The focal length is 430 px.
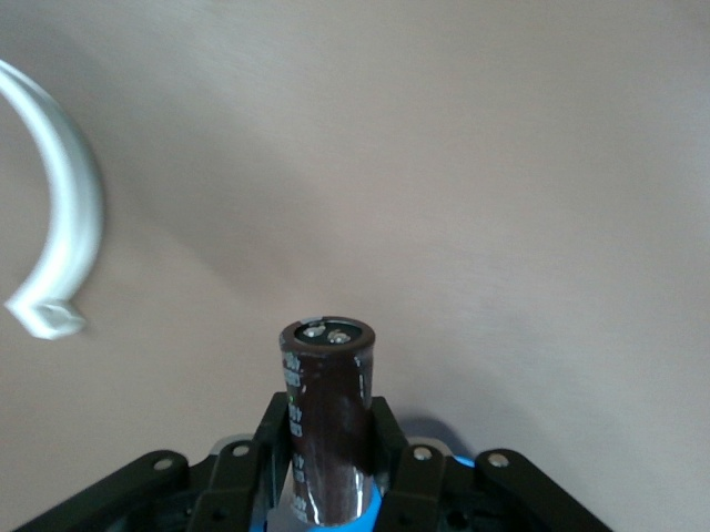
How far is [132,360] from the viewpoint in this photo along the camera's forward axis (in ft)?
0.878

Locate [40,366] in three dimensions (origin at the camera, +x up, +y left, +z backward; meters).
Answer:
(-0.060, 0.199, -0.266)

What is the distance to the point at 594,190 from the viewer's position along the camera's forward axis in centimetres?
25.4

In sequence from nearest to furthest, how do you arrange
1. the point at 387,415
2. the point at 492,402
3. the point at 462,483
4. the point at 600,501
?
the point at 462,483 → the point at 387,415 → the point at 492,402 → the point at 600,501

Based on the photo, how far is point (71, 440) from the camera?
279 millimetres

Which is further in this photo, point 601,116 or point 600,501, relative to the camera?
point 600,501

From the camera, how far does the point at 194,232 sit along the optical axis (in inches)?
9.90

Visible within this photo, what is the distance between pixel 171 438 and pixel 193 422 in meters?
0.019

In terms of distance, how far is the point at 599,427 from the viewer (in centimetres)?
29.0

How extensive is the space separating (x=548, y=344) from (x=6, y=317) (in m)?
0.337

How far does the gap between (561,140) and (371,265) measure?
132 mm

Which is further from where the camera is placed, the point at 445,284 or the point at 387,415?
the point at 445,284

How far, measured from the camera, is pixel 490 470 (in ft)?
0.349

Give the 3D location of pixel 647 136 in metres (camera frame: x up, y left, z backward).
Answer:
(0.078, -0.169, -0.249)

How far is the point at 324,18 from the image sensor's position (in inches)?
9.02

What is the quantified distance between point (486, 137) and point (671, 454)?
25.6cm

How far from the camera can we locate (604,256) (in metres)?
0.264
